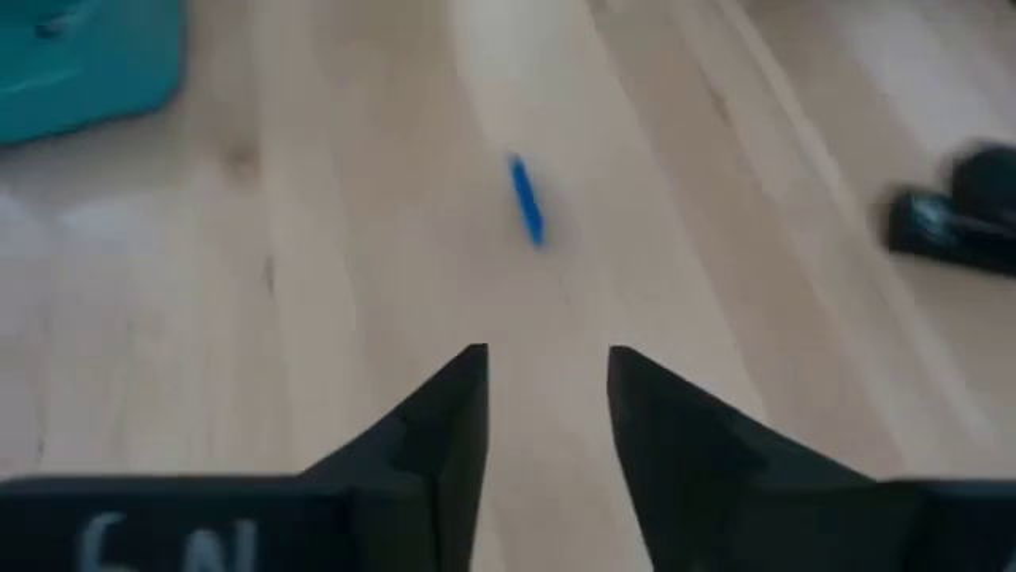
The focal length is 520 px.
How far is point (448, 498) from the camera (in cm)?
6.8
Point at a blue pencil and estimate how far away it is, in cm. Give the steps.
Location: (519, 175)
Endpoints: (514, 154), (541, 246)
Size in pixels = sqrt((541 - 514)**2 + (246 - 154)**2) = 96 px
Actual size ~ 5.4 cm
Depth = focal length * actual size / size in pixels = 520 * 5.4 / 96 = 29.2 cm
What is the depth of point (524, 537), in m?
0.240
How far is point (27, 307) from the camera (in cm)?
31.7
